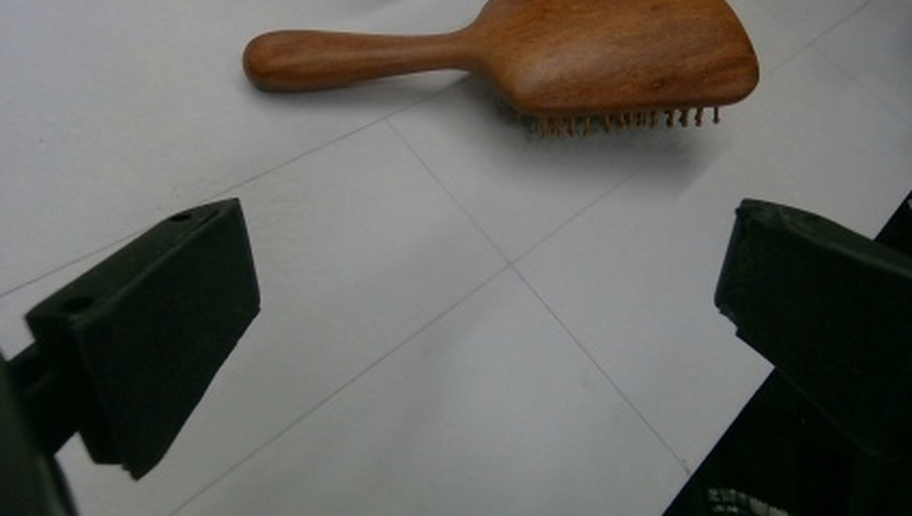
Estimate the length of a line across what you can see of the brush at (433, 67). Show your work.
True span ~ 23.3 cm
Edges: (246, 67), (758, 67)
Span in pixels = 758 - 246 = 512 px
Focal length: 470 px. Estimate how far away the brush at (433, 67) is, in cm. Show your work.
Depth = focal length * true span / span in pixels = 470 * 23.3 / 512 = 21.4 cm
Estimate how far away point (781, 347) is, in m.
0.078
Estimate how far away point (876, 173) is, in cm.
28.3
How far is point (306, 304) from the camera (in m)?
0.177
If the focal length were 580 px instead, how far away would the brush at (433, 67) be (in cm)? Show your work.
Depth = focal length * true span / span in pixels = 580 * 23.3 / 512 = 26.4 cm
